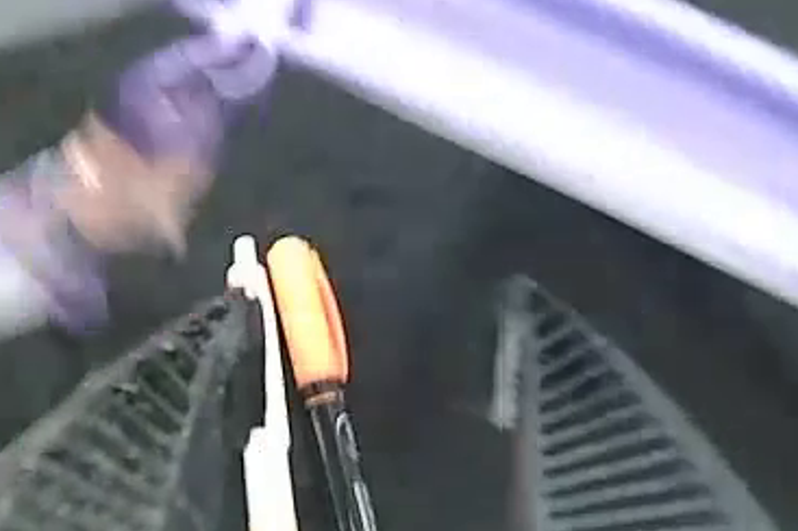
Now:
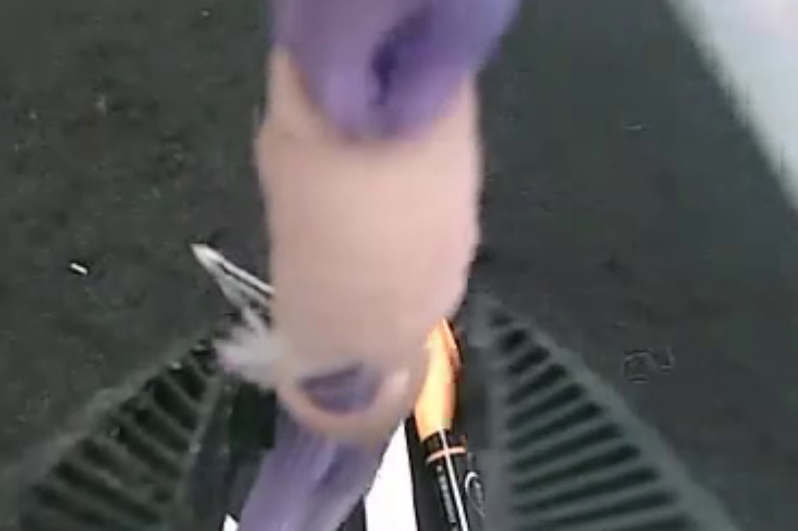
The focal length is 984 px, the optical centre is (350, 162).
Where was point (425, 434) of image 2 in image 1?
[305, 379]
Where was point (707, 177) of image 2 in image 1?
hidden
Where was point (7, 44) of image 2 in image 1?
out of view
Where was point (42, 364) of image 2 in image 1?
out of view
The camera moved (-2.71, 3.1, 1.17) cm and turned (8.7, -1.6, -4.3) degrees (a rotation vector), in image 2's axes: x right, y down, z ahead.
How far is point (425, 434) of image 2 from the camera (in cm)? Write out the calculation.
In image 1: (305, 379)
Lens distortion: small
With the camera's turn undone = (305, 379) rotated by (-8.7, 1.6, 4.3) degrees = (308, 539)
Parallax in x = 308 - 425 = -117 px
Pixels from centre = 308 - 350 = -42 px
Depth = (focal length * move right - pixels from centre * move ahead) / parallax = (984 * (-2.71) - (-42) * 1.17) / (-117) = (-2666.64 - (-49.14)) / (-117) = -2617.5 / (-117) = 22.4 cm
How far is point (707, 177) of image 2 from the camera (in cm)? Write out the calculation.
In image 1: hidden, so can't triangulate
Depth ~ 30.4 cm
